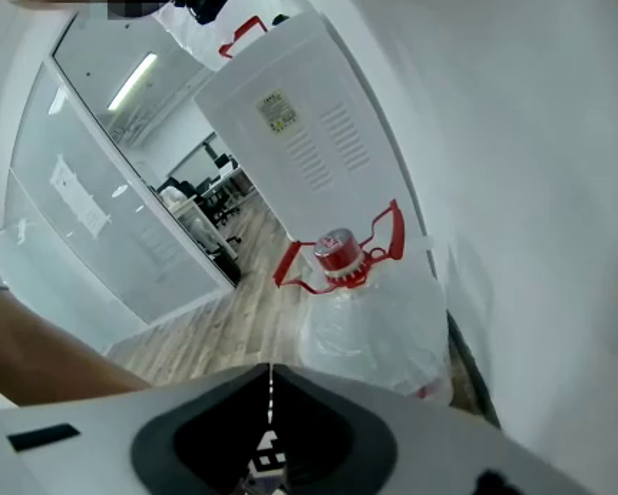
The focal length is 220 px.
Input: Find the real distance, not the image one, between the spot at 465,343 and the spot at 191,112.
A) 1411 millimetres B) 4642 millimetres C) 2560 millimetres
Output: B
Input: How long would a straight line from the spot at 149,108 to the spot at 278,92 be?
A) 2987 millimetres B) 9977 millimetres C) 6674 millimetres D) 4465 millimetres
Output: D
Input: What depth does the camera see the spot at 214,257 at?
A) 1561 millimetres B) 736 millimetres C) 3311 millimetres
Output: A
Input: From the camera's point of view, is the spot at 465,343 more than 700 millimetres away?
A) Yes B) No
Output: B
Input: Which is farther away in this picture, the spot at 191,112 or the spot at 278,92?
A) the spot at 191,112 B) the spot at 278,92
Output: A
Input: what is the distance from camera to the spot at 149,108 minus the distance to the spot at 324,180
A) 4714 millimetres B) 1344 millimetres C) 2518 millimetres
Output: C
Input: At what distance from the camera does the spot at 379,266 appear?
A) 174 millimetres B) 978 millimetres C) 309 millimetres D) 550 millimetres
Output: C
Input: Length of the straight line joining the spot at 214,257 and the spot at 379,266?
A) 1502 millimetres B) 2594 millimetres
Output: A
